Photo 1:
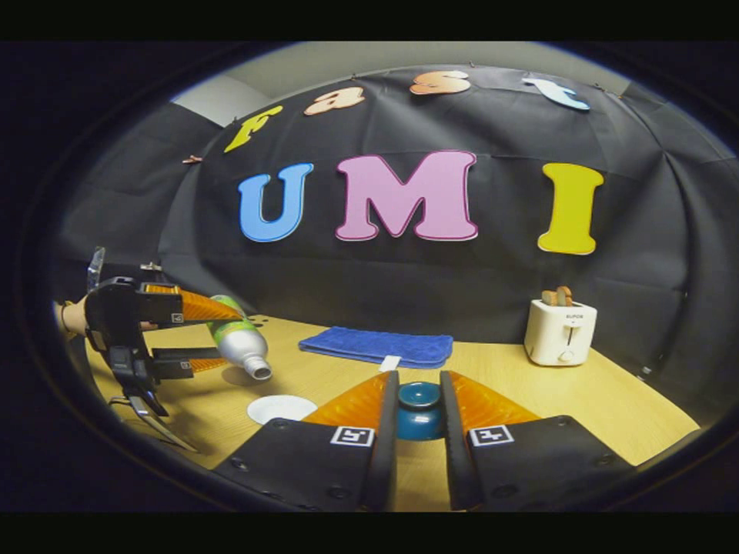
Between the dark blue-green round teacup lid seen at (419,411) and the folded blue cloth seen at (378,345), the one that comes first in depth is the dark blue-green round teacup lid.
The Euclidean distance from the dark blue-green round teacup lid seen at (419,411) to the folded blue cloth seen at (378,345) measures 41.3 cm.
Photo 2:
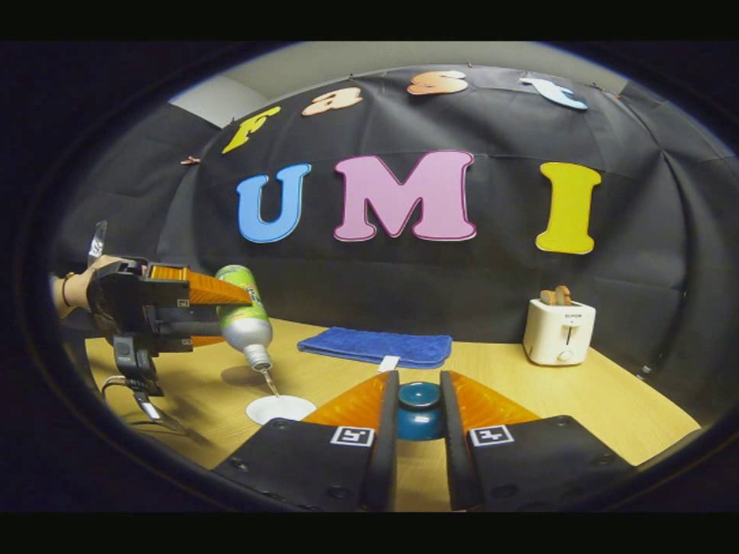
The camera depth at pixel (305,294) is 67.8 cm.
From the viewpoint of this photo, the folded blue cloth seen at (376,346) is 50.2 cm away.
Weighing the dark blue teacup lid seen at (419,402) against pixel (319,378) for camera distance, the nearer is the dark blue teacup lid seen at (419,402).
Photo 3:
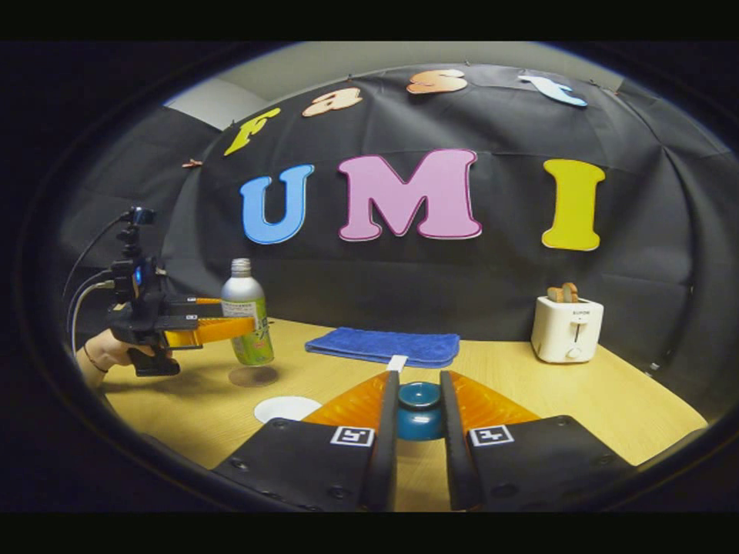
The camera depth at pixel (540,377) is 27.3 cm.
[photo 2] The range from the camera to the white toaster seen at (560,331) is 29.7 cm.
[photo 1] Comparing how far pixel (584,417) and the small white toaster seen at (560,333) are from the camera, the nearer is pixel (584,417).
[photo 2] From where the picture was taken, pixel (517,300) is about 44.8 cm away.
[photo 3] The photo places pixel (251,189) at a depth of 68.1 cm.
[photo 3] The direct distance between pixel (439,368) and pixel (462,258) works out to 27.2 cm.
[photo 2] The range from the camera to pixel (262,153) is 64.0 cm.
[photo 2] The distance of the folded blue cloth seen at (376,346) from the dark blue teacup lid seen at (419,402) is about 40.9 cm.
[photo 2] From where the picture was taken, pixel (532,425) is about 4.8 cm away.
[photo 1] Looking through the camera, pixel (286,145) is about 59.9 cm away.
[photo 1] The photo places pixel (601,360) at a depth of 26.4 cm.
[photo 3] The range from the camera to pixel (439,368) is 38.7 cm.
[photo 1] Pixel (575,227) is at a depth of 35.3 cm.
